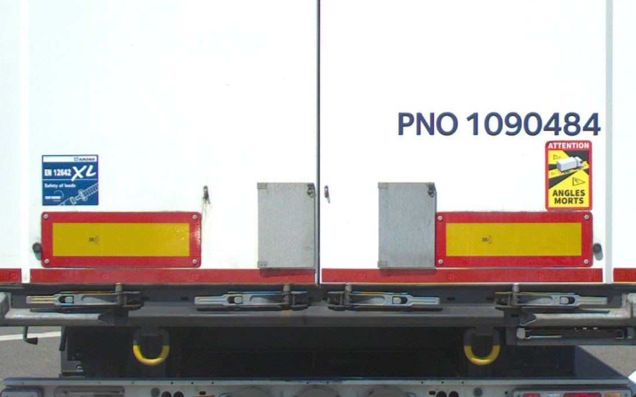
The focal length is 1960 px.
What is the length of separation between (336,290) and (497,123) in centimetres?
97

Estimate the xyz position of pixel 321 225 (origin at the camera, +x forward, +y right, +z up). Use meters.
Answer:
(7.19, 0.01, -0.10)

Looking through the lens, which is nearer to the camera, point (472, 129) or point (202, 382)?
point (472, 129)

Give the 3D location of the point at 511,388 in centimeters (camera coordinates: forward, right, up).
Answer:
(938, 93, -90)

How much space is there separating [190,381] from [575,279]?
247 cm

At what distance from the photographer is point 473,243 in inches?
274

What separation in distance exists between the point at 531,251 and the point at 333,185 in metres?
0.86

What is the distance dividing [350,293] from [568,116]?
1.13 meters

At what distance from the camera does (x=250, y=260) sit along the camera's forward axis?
7.38 m

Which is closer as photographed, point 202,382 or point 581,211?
point 581,211

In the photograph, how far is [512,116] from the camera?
7407mm

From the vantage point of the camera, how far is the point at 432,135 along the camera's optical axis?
7.17 metres

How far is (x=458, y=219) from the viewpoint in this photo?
7279mm

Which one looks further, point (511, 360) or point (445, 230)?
point (511, 360)

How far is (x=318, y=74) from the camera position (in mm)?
7377

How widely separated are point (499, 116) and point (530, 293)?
80cm

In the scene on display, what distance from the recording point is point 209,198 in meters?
7.42

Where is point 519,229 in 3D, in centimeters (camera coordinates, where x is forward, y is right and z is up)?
(699, 72, -11)

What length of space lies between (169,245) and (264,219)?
54cm

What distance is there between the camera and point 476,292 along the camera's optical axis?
694 centimetres

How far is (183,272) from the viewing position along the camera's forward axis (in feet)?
22.8
